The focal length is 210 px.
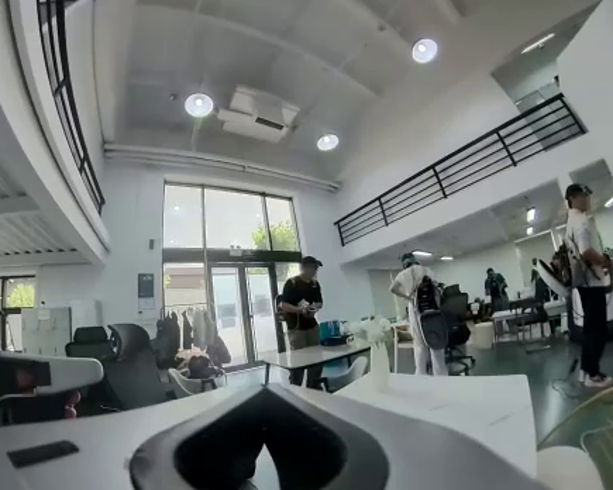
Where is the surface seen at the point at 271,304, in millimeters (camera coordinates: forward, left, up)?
(4871, 817, -1419)

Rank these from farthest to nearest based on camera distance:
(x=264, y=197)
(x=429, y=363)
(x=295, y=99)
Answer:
(x=264, y=197) → (x=295, y=99) → (x=429, y=363)

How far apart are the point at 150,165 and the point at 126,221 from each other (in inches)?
61.00

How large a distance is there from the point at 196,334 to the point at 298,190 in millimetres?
4740

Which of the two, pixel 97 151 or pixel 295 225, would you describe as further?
pixel 295 225

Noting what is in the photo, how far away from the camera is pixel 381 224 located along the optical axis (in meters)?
5.435

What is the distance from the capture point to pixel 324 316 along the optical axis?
5.230 metres

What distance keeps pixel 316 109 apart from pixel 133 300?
605.4 cm

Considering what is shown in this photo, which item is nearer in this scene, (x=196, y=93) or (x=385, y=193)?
(x=196, y=93)

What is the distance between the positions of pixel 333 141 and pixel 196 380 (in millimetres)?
5437

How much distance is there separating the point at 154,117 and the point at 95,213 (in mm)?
3228

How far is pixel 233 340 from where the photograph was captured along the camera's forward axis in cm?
407.3

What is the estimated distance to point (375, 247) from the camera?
5336 millimetres

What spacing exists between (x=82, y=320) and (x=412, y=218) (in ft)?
21.423

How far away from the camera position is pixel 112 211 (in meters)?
3.181

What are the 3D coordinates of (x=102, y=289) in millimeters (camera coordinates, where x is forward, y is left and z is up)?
(2624, 3534, -643)

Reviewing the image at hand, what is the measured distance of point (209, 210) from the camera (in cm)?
482.8

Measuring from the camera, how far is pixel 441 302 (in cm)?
258.2

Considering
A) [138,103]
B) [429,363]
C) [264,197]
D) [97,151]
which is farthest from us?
[264,197]

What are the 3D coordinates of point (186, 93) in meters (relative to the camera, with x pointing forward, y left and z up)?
(3.750, 2.358, 3.375)

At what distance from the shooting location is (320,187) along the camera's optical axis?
6.639 metres

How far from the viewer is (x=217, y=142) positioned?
496.4cm
